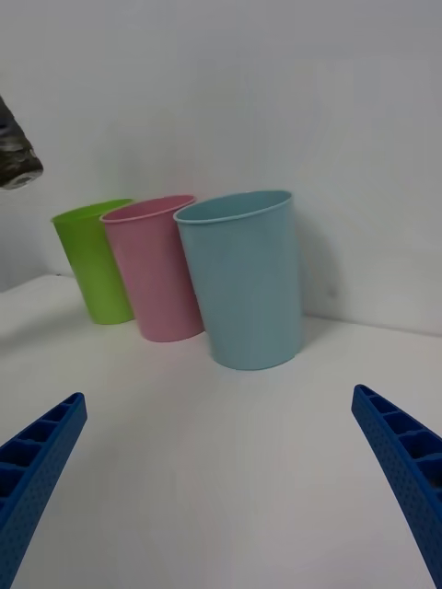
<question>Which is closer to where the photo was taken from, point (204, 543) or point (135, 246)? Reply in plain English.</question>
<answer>Point (204, 543).</answer>
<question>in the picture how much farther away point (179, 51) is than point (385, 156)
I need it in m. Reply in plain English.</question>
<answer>0.098 m.</answer>
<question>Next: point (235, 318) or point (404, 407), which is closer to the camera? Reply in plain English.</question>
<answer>Closer: point (404, 407)</answer>
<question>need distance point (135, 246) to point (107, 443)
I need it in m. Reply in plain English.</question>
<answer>Just about 0.278 m.</answer>
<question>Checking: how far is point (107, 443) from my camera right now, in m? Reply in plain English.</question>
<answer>That's 0.441 m.</answer>
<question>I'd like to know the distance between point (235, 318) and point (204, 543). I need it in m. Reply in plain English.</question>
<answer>Roughly 0.255 m in a straight line.</answer>
